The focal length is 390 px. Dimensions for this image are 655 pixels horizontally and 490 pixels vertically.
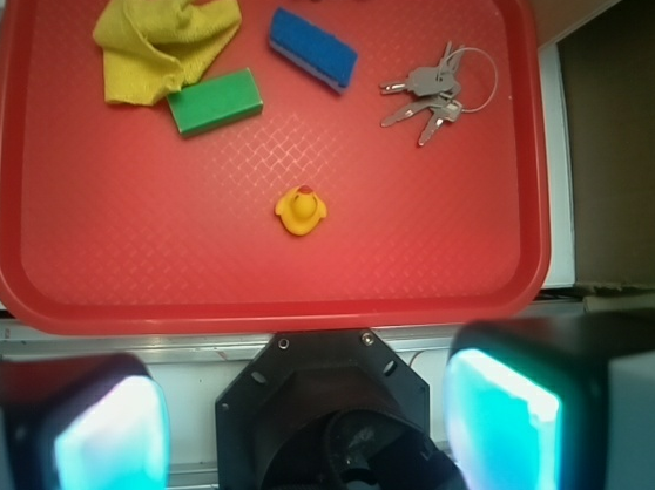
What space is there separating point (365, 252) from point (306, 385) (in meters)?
0.10

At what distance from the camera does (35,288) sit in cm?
23.6

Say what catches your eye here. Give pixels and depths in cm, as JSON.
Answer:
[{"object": "tray", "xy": [132, 259], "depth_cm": 25.2}, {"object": "cloth", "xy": [160, 42], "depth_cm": 23.5}]

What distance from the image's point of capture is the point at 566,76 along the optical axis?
0.34m

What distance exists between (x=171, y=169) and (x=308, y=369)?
0.17 meters

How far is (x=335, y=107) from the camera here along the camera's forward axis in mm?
284

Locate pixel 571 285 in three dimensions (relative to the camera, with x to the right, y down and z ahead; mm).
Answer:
(212, 35, 335)

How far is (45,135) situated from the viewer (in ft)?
0.79

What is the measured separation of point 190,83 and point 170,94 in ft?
0.05

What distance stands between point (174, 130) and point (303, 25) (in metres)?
0.12

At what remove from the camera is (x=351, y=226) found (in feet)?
0.93

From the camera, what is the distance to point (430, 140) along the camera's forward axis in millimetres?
300

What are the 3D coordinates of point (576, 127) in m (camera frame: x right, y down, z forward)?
(0.218, -0.103, 0.331)

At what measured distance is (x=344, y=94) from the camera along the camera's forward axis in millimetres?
286

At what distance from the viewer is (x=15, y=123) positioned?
0.764 ft
